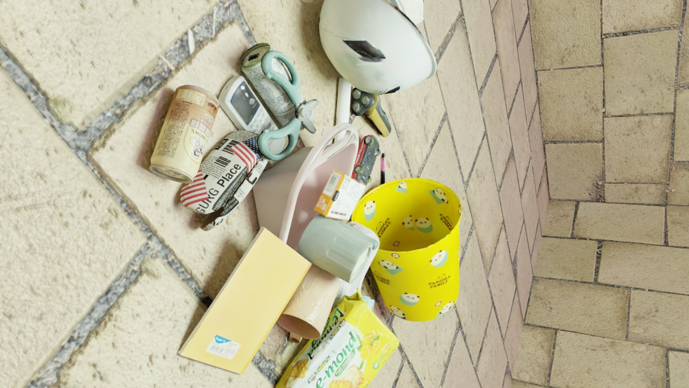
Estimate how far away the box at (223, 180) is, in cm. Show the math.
Edge pixels: (257, 134), (194, 211)
True size ≈ 14.2 cm
Size in the image = √((257 − 194)² + (211 − 134)²) = 99 px
Focal length ≈ 490 px
Distance = focal length × true size ÷ size in the image = 490 × 14.2 ÷ 99 = 70.3 cm
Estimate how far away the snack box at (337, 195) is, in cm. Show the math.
Edge pixels: (350, 177), (330, 218)
True size ≈ 8.0 cm
Size in the image = √((350 − 330)² + (218 − 177)²) = 46 px
Distance = focal length × true size ÷ size in the image = 490 × 8.0 ÷ 46 = 85.2 cm
